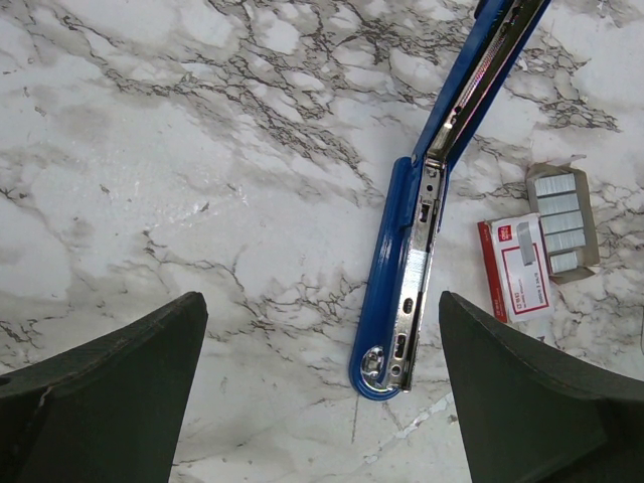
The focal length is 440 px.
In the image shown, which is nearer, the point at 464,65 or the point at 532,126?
the point at 464,65

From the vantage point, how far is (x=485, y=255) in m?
0.285

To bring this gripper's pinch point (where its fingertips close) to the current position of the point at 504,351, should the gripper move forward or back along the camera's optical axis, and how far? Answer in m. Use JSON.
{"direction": "back", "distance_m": 0.059}

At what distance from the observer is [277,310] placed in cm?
26.3

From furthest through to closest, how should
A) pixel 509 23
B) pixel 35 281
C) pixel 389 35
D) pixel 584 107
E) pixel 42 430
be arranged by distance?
pixel 584 107 → pixel 389 35 → pixel 35 281 → pixel 509 23 → pixel 42 430

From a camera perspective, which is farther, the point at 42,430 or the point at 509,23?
the point at 509,23

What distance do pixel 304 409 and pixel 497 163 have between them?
0.206 meters

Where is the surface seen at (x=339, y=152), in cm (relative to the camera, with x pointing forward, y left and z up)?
(27.6, -1.1, 5.6)

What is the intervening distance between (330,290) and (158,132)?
0.138 meters

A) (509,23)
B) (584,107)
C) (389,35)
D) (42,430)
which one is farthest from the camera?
(584,107)

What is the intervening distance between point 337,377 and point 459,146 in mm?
157

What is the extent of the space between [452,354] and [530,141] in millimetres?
229

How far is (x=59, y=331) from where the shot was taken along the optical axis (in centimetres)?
24.2

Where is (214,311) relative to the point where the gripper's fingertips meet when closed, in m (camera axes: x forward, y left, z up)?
(0.108, 0.062, -0.020)

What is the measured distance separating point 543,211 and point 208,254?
0.733ft

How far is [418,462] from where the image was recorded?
0.273 m

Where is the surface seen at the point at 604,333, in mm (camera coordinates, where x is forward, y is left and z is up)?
(304, -205, -67)

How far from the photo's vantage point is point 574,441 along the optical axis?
63mm

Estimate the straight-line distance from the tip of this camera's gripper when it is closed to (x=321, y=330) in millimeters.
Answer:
123

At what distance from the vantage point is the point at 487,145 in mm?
295

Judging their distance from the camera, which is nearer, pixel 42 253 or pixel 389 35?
pixel 42 253

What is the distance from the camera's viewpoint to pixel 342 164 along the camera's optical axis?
276 mm

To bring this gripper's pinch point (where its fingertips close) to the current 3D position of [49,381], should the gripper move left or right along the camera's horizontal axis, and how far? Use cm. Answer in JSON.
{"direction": "left", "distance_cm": 4.6}

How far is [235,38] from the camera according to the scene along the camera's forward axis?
26.9 centimetres

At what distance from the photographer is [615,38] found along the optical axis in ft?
1.051

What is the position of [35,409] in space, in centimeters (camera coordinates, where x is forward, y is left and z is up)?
(6.7, 4.3, -2.5)

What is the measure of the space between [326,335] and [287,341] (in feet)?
0.080
